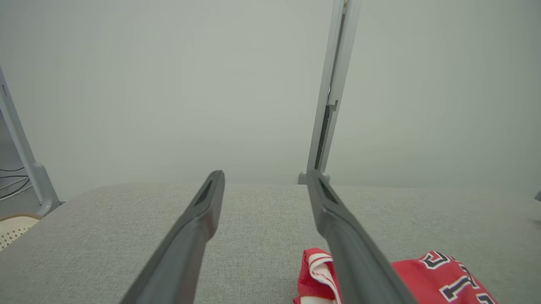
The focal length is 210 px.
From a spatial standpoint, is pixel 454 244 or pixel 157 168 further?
pixel 157 168

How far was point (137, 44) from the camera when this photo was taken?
1.890 feet

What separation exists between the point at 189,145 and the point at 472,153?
3.465 feet

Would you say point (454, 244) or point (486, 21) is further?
point (486, 21)

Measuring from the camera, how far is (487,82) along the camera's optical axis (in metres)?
0.655

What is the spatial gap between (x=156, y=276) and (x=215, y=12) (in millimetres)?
682

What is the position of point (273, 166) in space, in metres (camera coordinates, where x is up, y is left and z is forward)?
(-0.020, -0.008, 0.767)

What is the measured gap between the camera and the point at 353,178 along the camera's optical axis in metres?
0.799

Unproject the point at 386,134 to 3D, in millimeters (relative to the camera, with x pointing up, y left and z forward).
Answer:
(92, -406, 726)

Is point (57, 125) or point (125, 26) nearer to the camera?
point (125, 26)

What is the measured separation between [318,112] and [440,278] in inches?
22.28

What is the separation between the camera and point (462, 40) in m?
0.602

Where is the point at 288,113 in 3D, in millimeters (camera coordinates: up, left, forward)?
(158, -56, 689)

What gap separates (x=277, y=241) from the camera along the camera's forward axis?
286mm

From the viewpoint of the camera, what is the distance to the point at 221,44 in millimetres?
593

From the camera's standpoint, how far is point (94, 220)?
1.022 ft

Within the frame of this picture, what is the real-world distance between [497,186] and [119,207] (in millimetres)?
1314

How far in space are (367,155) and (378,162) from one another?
56mm

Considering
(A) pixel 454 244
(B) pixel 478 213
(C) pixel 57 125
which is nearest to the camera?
(A) pixel 454 244

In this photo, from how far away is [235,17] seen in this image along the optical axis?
1.862 ft

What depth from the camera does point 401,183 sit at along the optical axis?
812 mm

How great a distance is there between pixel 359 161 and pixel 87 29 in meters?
0.949

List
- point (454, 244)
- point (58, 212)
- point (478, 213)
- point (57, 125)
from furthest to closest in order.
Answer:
point (57, 125) → point (478, 213) → point (58, 212) → point (454, 244)
